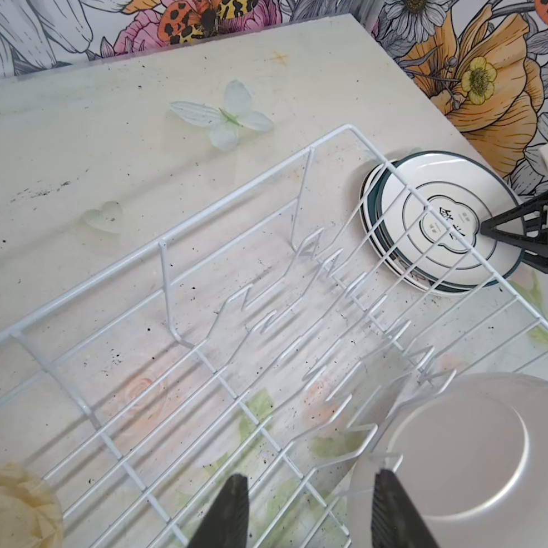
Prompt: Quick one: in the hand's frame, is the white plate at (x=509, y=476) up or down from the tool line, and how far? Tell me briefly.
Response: Shift 10.5 cm down.

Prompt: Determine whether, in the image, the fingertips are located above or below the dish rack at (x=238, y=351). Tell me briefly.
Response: In the image, the fingertips are below the dish rack at (x=238, y=351).

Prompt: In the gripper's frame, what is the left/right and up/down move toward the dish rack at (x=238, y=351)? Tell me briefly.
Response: Shift 6.1 cm left and 11.0 cm down.

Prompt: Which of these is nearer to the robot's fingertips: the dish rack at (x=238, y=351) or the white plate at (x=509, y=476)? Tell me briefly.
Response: The white plate is closer.

